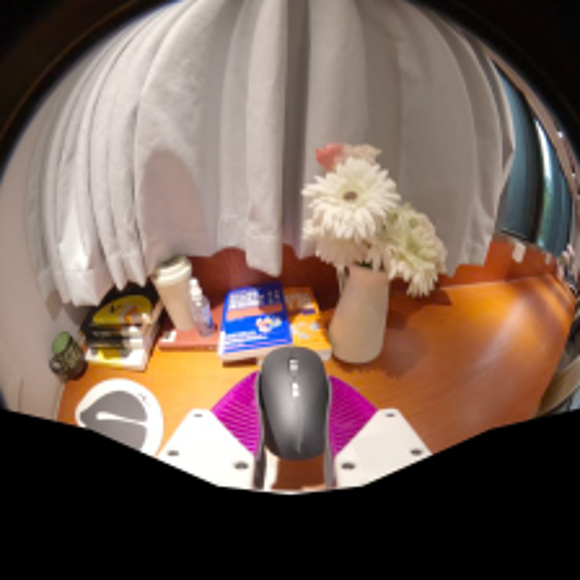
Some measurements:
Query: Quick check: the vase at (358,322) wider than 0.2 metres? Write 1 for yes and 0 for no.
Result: 0
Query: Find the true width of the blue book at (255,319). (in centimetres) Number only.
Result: 14
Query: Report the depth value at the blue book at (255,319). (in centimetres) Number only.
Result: 48
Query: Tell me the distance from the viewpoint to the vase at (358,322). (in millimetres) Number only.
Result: 403
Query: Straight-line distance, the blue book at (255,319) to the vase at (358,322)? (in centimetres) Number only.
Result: 21
